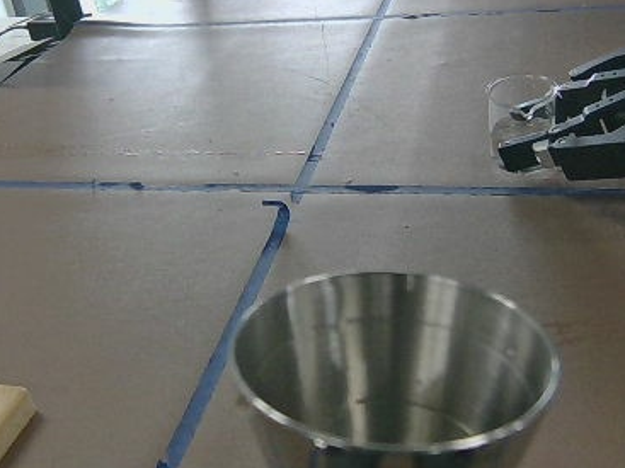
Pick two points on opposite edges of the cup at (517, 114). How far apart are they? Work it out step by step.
Real size ≈ 4.6 cm
Edges: (487, 116), (552, 113)
Size in pixels = √((552 − 487)² + (116 − 113)²) = 65 px
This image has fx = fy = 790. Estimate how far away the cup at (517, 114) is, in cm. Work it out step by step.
Depth = focal length × real size / size in pixels = 790 × 4.6 / 65 = 55.9 cm
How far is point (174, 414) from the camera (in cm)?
41.2
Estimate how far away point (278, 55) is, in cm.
86.5
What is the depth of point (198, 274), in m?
0.519
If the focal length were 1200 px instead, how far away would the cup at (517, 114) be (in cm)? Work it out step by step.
Depth = focal length × real size / size in pixels = 1200 × 4.6 / 65 = 84.9 cm
